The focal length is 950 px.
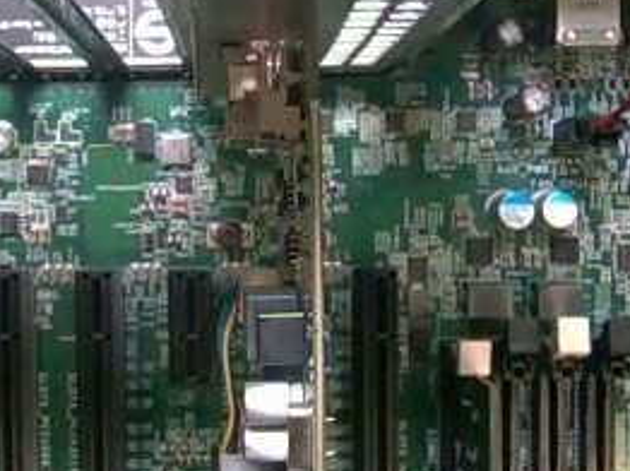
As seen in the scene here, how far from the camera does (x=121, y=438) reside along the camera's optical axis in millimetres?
212

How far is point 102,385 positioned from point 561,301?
10.3 cm

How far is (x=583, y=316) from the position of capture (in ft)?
0.70

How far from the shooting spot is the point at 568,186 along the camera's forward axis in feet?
0.72

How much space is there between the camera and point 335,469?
0.712 ft

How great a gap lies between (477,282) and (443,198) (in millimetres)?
20

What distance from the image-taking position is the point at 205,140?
8.41 inches

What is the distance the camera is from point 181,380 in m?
0.21

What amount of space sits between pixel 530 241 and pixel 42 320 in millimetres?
112

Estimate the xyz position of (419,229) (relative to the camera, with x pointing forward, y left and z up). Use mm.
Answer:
(218, -23, 1)

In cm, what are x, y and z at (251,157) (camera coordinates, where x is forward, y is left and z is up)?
(21.4, 1.5, 1.8)

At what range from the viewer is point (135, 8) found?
0.698 feet

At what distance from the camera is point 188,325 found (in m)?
0.21

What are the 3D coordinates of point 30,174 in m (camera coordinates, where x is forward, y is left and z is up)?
(0.209, 0.065, 0.014)

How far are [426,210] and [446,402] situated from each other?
4.3cm

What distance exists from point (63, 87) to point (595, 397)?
0.449 feet

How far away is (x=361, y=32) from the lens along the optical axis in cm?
16.1

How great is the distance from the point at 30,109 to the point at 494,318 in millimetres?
114
